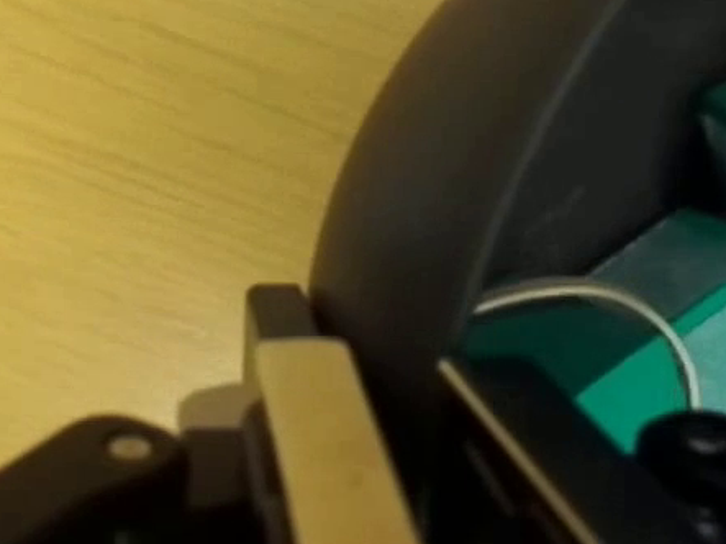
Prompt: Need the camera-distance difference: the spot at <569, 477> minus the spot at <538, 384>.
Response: around -24 millimetres

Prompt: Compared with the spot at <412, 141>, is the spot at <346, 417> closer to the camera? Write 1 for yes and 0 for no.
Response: 1

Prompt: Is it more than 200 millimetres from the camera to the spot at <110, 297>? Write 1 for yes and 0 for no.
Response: 1

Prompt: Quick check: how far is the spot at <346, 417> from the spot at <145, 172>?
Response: around 189 millimetres

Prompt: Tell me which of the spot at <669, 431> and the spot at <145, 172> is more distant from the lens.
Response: the spot at <145, 172>

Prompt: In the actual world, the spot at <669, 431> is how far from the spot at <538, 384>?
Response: around 14 millimetres

